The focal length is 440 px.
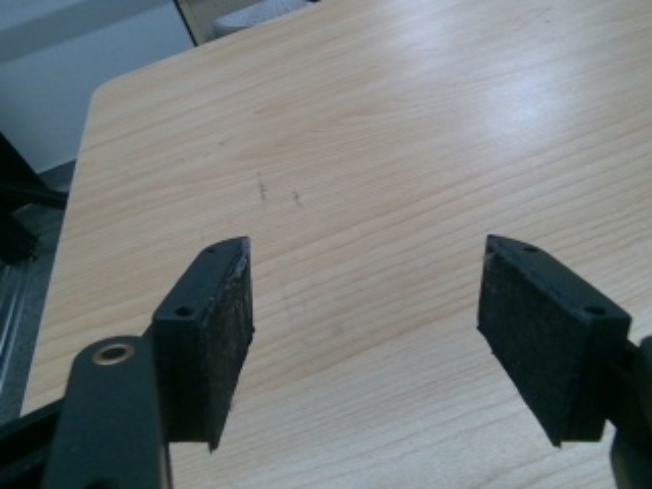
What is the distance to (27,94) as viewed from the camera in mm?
1269

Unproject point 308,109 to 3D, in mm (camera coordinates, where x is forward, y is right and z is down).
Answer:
(346, -14, -106)

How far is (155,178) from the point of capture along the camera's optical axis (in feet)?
1.090

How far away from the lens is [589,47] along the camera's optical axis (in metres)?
0.311

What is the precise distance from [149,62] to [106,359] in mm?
1453

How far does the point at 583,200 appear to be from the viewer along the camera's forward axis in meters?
0.227

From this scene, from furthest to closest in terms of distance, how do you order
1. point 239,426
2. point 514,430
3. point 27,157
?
1. point 27,157
2. point 239,426
3. point 514,430

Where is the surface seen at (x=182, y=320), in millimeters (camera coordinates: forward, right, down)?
(71, -23, 12)

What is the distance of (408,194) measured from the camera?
25.9 centimetres

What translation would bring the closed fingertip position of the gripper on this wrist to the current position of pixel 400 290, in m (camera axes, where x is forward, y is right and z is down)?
(0.104, 0.028, 0.015)

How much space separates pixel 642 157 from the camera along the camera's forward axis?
236mm

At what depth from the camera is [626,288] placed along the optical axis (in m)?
0.192

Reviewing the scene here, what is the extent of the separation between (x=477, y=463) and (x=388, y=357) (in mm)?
54

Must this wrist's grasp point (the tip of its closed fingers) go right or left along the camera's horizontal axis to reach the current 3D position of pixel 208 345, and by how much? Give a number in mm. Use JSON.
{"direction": "left", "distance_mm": 28}

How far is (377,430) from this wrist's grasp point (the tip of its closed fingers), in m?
0.093

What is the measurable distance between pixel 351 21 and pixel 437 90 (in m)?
0.164

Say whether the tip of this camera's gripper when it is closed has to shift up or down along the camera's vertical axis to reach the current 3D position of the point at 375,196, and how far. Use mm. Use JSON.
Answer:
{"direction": "up", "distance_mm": 36}

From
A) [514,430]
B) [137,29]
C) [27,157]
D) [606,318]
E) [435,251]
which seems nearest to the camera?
[606,318]

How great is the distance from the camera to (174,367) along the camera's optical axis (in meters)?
0.073

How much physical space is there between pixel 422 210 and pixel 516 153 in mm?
68

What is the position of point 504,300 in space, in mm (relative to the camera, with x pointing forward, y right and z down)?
(93, 38, 12)

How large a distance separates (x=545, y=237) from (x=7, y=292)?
1375 millimetres

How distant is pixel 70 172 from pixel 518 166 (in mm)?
1544

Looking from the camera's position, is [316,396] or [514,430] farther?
[316,396]

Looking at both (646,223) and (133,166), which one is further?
(133,166)

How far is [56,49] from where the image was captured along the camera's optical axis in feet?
3.987

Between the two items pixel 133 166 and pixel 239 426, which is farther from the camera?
pixel 133 166
